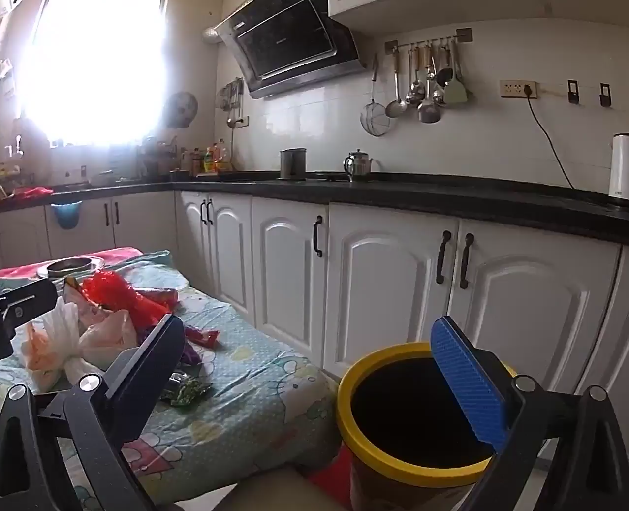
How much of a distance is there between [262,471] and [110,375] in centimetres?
28.7

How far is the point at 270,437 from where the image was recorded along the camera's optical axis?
0.27 meters

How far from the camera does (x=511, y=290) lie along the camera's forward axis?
1.827ft

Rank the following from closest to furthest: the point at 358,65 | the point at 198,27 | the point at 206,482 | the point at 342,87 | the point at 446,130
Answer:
the point at 206,482
the point at 446,130
the point at 358,65
the point at 342,87
the point at 198,27

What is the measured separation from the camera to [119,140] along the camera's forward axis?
175.7 cm

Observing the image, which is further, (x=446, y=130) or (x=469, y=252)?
(x=446, y=130)

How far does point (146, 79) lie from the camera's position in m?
1.79

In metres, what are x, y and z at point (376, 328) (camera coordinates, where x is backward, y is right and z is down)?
(-0.844, 0.179, 0.212)

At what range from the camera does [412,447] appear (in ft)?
1.53

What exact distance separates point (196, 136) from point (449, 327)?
249.3 centimetres

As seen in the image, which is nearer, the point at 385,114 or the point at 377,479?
the point at 377,479

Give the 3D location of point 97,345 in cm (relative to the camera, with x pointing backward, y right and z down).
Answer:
(-26.5, -24.3, 10.7)

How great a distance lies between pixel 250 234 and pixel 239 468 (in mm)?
1017

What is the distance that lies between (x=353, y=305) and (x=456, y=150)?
760 mm

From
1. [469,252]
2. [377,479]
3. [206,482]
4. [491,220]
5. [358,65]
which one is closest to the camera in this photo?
[206,482]

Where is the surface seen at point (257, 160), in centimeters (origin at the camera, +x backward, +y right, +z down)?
(-196.8, -39.2, -64.8)

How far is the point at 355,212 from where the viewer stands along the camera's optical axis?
818 mm

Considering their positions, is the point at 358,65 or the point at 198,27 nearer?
the point at 358,65

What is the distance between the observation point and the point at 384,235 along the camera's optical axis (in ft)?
2.52

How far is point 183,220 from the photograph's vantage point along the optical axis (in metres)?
1.66

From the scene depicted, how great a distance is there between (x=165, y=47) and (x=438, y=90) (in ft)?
7.10

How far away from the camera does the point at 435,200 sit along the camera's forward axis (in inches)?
25.00

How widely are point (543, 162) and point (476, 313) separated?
0.69 m
